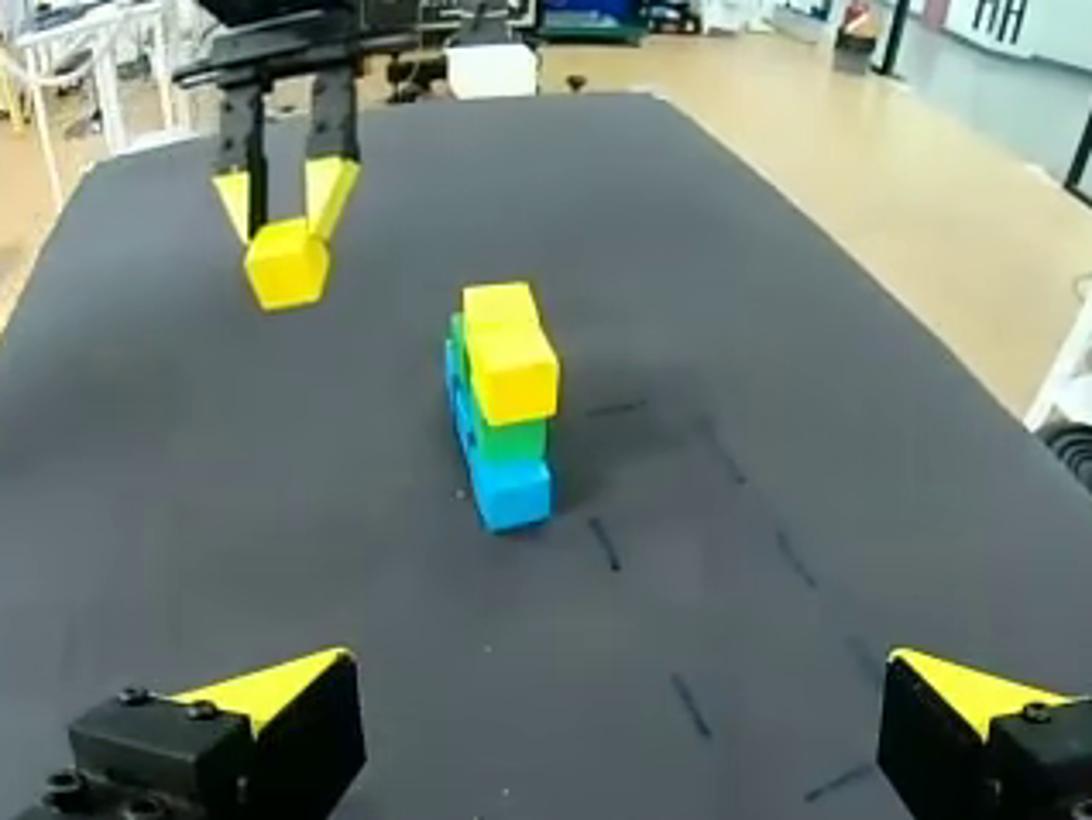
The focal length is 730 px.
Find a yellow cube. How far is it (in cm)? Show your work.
Position in the image: (513, 361)
Opposite edges: (513, 327), (513, 423)
Size in the image = 423 - 327 = 96 px
Actual size ≈ 4.0 cm
Depth = focal length * actual size / size in the image = 730 * 4.0 / 96 = 30.4 cm
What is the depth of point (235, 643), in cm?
26.7
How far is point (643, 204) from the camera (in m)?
0.60
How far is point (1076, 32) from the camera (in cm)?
290.6
